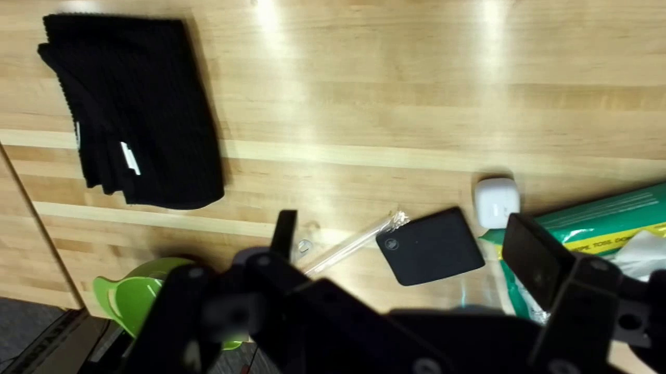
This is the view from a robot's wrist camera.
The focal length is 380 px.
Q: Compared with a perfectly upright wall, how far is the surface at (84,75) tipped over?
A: About 87 degrees
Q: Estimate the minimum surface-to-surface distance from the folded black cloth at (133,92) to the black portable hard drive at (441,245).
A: About 218 mm
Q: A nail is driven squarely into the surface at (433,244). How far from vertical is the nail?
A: About 5 degrees
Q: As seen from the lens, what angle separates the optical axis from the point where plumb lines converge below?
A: About 33 degrees
